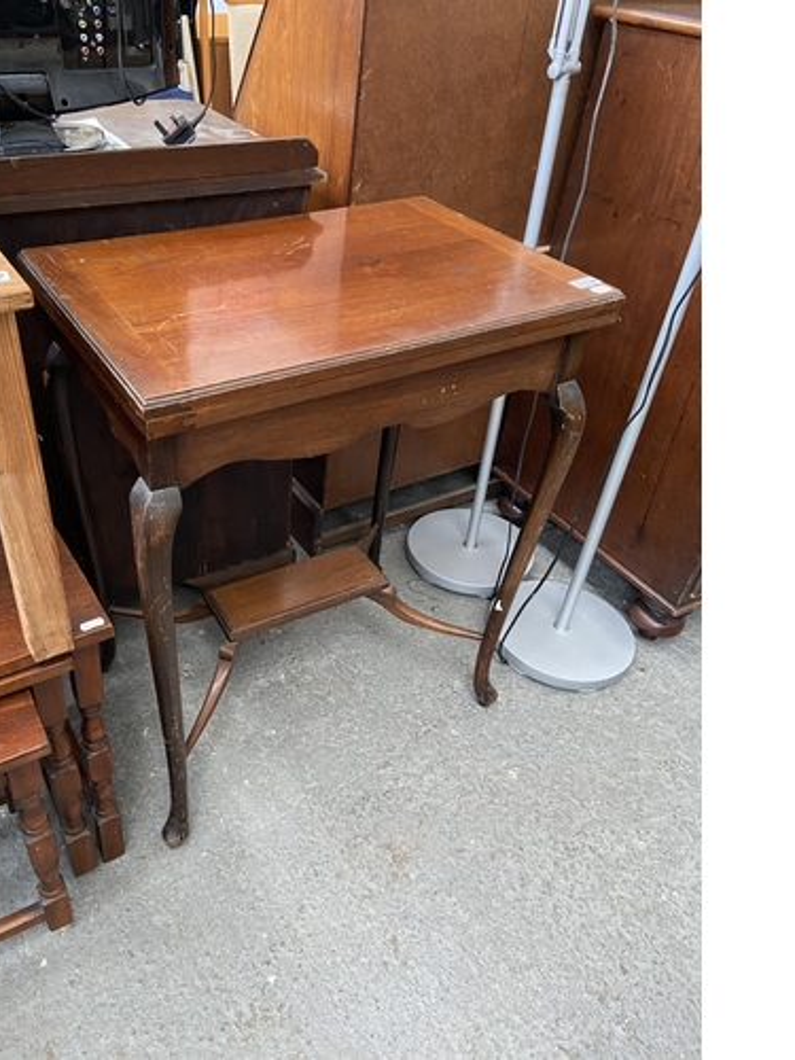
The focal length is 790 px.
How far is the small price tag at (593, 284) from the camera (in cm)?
108.7
